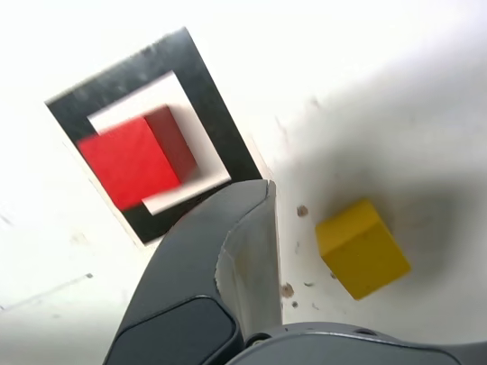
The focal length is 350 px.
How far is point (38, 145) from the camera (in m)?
0.220
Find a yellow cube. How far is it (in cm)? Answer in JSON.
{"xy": [359, 250], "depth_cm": 20.1}
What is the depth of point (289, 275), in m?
0.258
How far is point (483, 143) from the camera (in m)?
0.215
